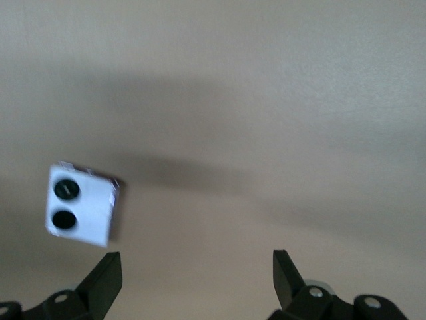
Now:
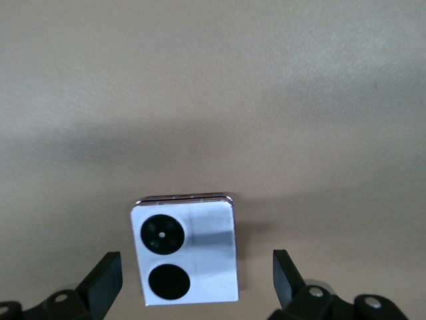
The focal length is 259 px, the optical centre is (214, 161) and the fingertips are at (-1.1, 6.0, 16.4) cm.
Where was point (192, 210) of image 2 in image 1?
[89, 184]
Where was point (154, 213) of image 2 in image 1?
[66, 176]
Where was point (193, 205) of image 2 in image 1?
[90, 179]
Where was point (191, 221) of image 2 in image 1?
[87, 189]
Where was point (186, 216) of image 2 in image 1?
[85, 186]
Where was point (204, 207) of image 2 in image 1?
[96, 183]
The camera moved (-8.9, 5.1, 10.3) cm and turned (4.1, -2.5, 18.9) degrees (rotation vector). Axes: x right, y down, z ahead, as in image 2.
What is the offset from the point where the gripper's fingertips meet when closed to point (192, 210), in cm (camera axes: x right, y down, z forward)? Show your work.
Same point in image 1: (89, 184)
Lens distortion: small
Without the rotation = (89, 184) rotated by (-4.1, 2.5, -18.9) degrees = (118, 239)
Shift in x = 118 - 192 = -74 px
Pixels from centre = 118 - 214 = -96 px
Depth = (focal length · move right - pixels from centre · move ahead) / shift = (259 · (-8.9) - (-96) · 10.3) / (-74) = (-2305.1 - (-988.8)) / (-74) = -1316.3 / (-74) = 17.8 cm
Right of the camera = (x - centre x) · depth / focal length = (192 - 214) · 17.8 / 259 = -1.5 cm
Down from the camera = (y - centre y) · depth / focal length = (210 - 161) · 17.8 / 259 = 3.4 cm
From the fingertips = (right, down, depth) - fingertips = (-1.5, 3.4, 17.8) - (-1.1, 6.0, 16.4) = (-0.4, -2.6, 1.4) cm
Between the fingers? no
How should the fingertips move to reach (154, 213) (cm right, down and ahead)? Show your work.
Same point in image 1: (66, 176)
Lens distortion: small
Without the rotation = (66, 176) rotated by (-4.1, 2.5, -18.9) degrees = (94, 239)
Shift in x = 94 - 154 = -60 px
Pixels from centre = 94 - 214 = -120 px
Depth = (focal length · move right - pixels from centre · move ahead) / shift = (259 · (-8.9) - (-120) · 10.3) / (-60) = (-2305.1 - (-1236)) / (-60) = -1069.1 / (-60) = 17.8 cm
Right of the camera = (x - centre x) · depth / focal length = (154 - 214) · 17.8 / 259 = -4.1 cm
Down from the camera = (y - centre y) · depth / focal length = (213 - 161) · 17.8 / 259 = 3.6 cm
From the fingertips = (right, down, depth) - fingertips = (-4.1, 3.6, 17.8) - (-1.1, 6.0, 16.4) = (-3.0, -2.4, 1.4) cm
Between the fingers? no
